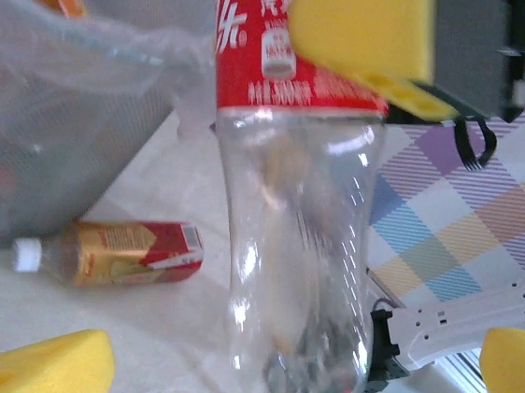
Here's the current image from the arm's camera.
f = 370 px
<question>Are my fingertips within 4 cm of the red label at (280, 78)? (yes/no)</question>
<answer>No</answer>
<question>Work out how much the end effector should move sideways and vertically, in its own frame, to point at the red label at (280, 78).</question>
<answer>Left 0.4 cm, then up 6.0 cm</answer>
